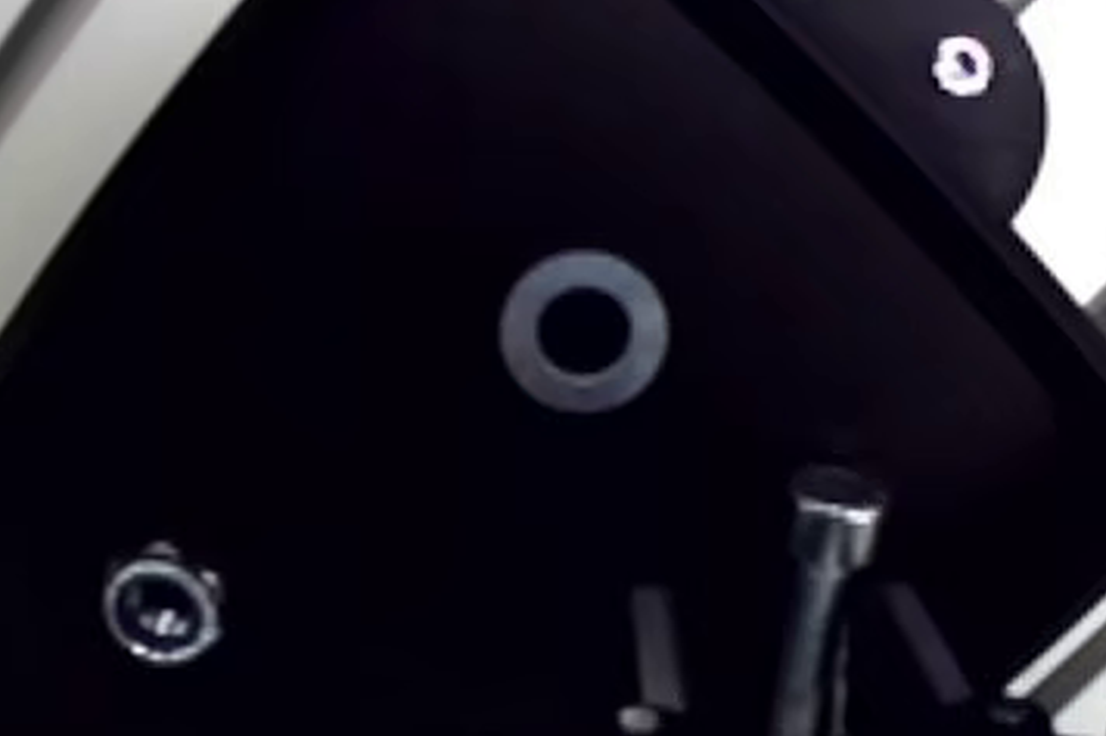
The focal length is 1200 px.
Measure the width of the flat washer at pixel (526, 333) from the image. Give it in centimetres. about 2.4 centimetres
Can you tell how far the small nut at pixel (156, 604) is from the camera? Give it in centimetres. about 17.7 centimetres
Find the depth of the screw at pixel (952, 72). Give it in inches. about 5.8 inches
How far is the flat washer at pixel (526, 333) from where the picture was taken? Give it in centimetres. about 16.5 centimetres
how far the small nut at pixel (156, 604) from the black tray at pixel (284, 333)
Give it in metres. about 0.048 metres
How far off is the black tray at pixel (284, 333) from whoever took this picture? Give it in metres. about 0.164 metres
